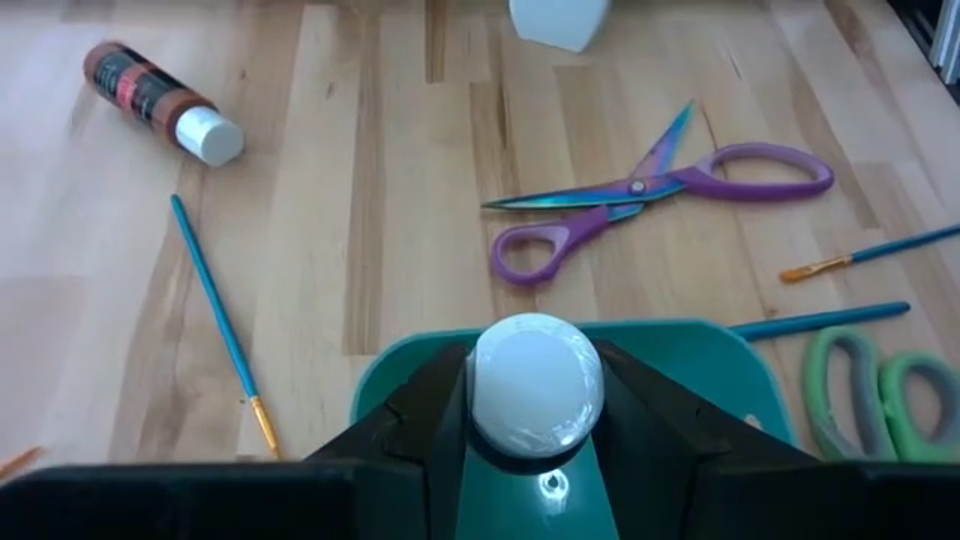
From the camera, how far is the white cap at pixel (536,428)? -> 8.6 centimeters from the camera.
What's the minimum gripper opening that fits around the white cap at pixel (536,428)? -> Close to 2.4 centimeters.
